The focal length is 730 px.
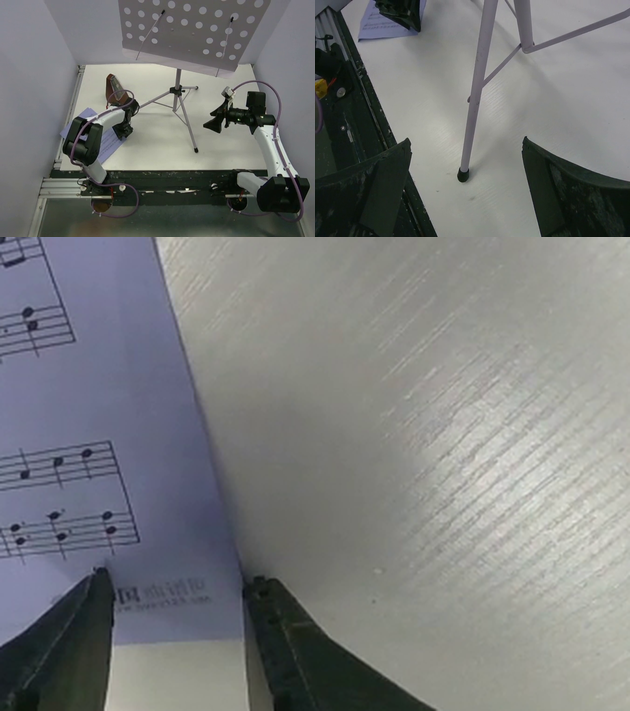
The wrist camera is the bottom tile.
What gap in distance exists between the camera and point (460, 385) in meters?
0.126

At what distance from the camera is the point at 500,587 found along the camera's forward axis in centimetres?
14.8

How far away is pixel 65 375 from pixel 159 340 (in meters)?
0.019

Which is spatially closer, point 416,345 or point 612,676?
point 416,345

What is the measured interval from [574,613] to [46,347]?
0.113 meters

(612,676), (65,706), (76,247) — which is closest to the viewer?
(65,706)

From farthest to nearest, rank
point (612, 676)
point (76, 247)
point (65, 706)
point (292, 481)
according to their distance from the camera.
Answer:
point (612, 676) > point (292, 481) > point (76, 247) > point (65, 706)

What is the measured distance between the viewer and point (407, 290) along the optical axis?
0.388 ft

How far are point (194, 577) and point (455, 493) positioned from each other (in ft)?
0.179

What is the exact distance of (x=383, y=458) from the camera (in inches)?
5.28

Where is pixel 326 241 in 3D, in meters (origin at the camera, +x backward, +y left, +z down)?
(-0.115, -0.002, -0.036)

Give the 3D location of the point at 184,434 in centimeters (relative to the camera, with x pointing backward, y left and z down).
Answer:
(-13.1, 2.4, -0.7)

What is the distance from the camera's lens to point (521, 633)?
153mm

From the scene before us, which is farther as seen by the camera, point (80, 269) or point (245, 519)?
point (245, 519)

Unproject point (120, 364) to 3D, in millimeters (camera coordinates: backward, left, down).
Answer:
(-125, 34, -19)

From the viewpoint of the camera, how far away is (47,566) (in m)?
0.149

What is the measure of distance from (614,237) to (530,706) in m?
0.098

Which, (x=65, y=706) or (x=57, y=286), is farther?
(x=57, y=286)

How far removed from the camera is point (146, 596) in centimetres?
15.3

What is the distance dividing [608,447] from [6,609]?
0.414 feet

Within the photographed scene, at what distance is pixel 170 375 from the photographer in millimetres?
126

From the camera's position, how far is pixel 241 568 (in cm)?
14.8

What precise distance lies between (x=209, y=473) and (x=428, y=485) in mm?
40
